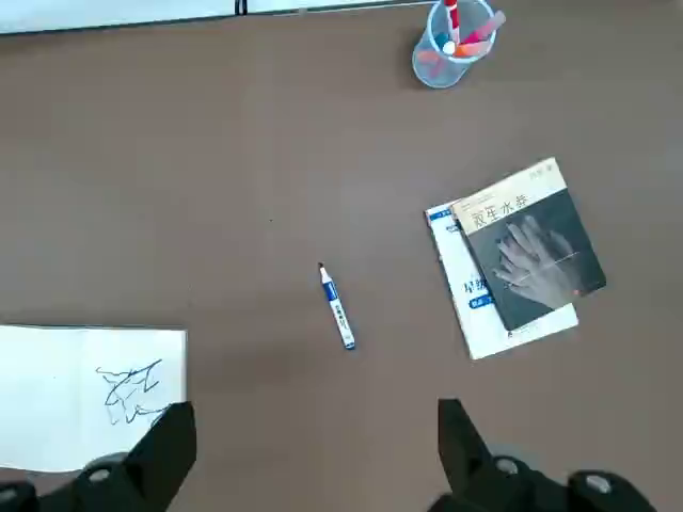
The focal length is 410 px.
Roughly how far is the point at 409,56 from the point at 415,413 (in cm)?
54.2

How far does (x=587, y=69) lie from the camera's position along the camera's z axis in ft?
2.05

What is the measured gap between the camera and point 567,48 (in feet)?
2.05

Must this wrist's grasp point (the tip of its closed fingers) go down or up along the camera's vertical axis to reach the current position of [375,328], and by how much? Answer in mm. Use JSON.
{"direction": "down", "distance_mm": 52}

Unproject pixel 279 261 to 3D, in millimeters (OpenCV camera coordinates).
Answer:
(-95, 6, 618)

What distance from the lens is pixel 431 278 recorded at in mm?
626

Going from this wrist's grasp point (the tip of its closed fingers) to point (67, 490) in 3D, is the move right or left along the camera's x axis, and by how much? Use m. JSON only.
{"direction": "left", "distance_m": 0.054}

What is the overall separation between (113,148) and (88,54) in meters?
0.14

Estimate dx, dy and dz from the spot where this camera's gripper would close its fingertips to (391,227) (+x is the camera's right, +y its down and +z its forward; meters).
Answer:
(0.081, -0.100, 0.467)

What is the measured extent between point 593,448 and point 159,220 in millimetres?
754

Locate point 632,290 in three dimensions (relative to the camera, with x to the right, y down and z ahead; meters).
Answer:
(0.449, 0.051, 0.636)

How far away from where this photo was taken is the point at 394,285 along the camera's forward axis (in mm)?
625

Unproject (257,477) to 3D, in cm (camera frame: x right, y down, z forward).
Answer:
(-13.0, 33.5, 62.7)

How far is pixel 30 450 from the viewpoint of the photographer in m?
0.61

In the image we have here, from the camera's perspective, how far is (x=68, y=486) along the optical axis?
3.67 inches

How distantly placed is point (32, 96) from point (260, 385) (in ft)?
1.78

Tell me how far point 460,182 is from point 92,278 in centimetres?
56.9

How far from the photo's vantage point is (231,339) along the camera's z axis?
2.033ft

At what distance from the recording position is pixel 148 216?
2.004 ft

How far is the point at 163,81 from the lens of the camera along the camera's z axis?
1.990ft

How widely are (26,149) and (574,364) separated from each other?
88.8 cm

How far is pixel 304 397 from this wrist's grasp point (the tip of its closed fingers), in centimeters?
49.8
